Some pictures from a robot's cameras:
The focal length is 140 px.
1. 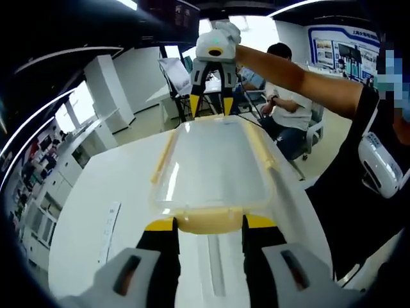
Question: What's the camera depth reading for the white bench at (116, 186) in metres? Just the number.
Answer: 0.456

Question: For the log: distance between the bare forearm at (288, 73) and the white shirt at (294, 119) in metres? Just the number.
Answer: 0.775

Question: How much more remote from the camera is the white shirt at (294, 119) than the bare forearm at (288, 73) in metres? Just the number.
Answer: 0.618

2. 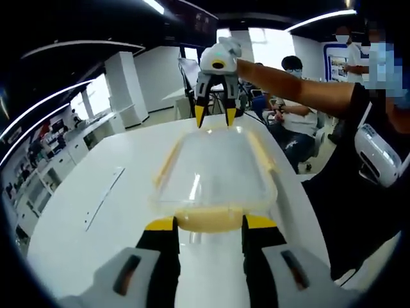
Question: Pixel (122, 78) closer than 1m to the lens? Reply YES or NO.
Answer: NO

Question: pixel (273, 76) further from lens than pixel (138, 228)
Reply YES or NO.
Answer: YES

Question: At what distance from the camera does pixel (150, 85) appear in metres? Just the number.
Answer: 3.998

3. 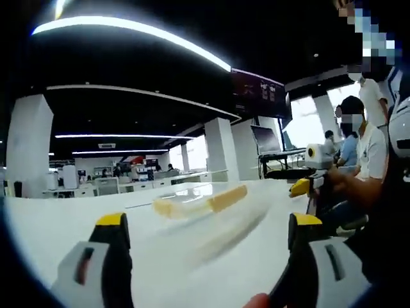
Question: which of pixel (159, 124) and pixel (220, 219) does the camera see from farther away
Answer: pixel (159, 124)

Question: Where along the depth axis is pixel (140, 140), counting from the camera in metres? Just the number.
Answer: 5.712

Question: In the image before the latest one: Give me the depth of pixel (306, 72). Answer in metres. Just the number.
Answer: 3.078

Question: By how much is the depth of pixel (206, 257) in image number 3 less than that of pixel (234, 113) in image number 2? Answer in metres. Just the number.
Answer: 0.123

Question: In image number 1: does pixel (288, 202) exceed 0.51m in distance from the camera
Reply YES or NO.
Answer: NO

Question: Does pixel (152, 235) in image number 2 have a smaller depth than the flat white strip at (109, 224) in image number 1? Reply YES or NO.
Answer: YES

